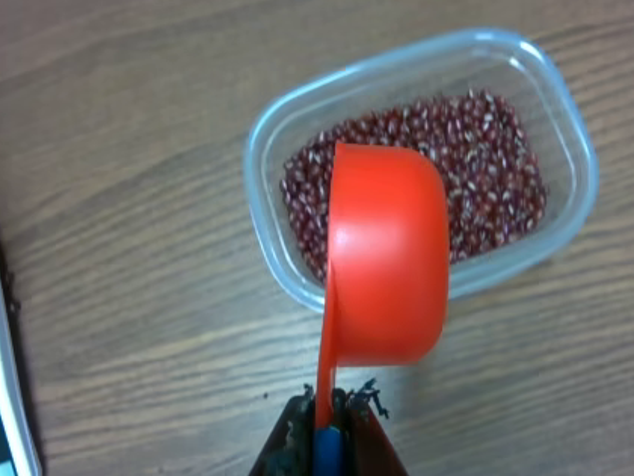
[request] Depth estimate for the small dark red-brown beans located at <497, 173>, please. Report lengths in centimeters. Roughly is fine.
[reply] 26 centimeters
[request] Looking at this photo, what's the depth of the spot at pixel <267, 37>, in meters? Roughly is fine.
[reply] 0.34 meters
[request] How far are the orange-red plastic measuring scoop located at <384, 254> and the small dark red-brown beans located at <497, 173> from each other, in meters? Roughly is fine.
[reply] 0.19 meters
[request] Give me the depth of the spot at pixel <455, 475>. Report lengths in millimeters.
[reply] 266 millimeters
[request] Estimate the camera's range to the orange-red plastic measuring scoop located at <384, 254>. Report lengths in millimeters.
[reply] 90 millimeters
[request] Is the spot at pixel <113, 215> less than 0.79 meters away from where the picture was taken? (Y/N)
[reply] Y
